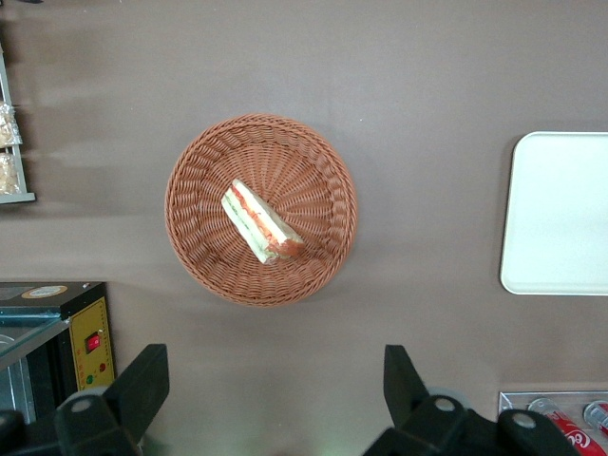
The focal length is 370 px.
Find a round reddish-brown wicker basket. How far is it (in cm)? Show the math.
Position in the image: (317, 176)
Endpoints: (164, 210), (356, 210)
Apparent size = 356 - 164 = 192 px
Real size: about 29.1 cm
Distance from the camera = focal length * real size / apparent size = 370 * 29.1 / 192 = 56.1 cm
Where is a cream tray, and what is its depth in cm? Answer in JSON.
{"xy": [560, 215], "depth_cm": 59.5}
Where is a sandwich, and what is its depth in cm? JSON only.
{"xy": [261, 222], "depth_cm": 51.4}
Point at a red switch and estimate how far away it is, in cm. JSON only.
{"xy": [93, 343], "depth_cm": 59.5}
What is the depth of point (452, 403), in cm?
10.4
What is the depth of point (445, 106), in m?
0.573
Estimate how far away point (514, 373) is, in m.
0.651
